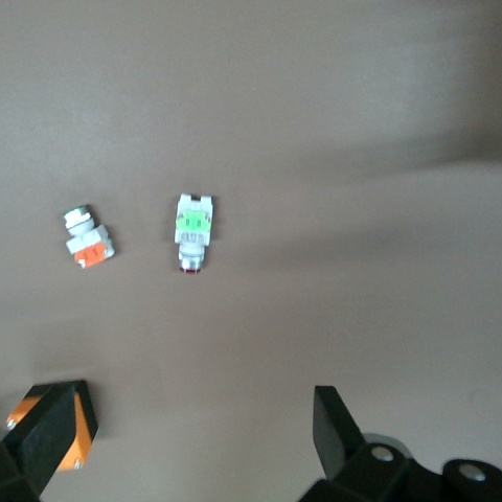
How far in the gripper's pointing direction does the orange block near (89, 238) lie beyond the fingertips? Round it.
approximately 27 cm
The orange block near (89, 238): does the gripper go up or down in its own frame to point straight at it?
up
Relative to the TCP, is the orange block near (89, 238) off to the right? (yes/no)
no
